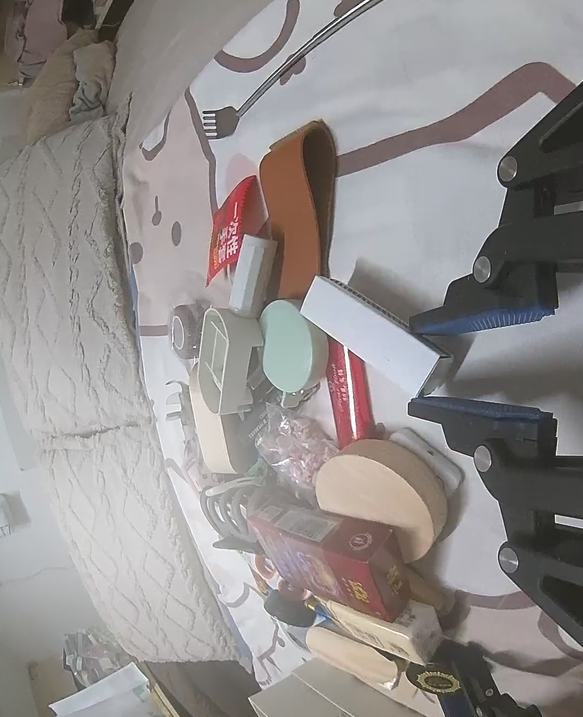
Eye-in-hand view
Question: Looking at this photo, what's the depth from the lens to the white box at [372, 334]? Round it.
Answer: 0.13 meters or so.

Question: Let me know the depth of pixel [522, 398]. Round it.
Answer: 0.10 meters.

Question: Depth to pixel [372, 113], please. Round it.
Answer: The depth is 0.12 meters.

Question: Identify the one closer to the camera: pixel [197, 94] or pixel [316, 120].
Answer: Pixel [316, 120].

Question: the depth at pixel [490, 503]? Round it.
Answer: Roughly 0.12 meters.

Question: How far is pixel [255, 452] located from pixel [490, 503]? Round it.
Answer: About 0.17 meters apart.

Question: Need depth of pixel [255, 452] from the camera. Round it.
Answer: Approximately 0.24 meters.

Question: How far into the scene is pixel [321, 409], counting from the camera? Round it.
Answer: 0.19 meters from the camera.

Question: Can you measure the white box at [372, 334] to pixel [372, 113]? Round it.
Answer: approx 0.10 meters

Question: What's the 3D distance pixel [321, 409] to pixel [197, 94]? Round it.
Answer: The distance is about 0.27 meters.

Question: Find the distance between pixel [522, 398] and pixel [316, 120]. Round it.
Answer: About 0.16 meters.

